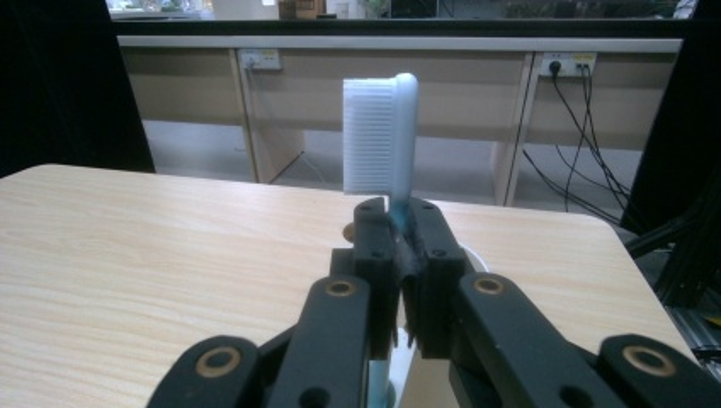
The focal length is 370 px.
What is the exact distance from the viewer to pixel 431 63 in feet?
4.631

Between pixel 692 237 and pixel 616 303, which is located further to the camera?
pixel 692 237

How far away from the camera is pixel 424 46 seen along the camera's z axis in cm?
137.8

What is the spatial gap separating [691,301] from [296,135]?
1.813 meters

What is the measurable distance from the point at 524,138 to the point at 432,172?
0.625 meters

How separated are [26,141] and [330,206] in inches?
54.37

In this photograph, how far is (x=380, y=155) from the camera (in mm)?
95

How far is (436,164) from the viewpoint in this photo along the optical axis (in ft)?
6.897

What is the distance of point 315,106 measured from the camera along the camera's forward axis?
159.4 centimetres

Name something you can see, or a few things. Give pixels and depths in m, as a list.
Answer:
- white toothbrush (380, 138): 0.093 m

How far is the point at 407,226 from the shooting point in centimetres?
9.6

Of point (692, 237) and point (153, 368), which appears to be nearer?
point (153, 368)

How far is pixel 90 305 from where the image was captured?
29.7 cm

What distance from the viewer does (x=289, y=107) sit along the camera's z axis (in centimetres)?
161.9

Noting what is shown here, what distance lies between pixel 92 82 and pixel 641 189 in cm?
181.2

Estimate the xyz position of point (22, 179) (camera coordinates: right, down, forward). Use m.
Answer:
(-0.465, -0.034, 0.507)

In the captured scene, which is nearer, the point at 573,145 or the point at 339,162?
the point at 573,145

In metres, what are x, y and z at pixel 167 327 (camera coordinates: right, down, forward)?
(-0.145, 0.093, 0.276)
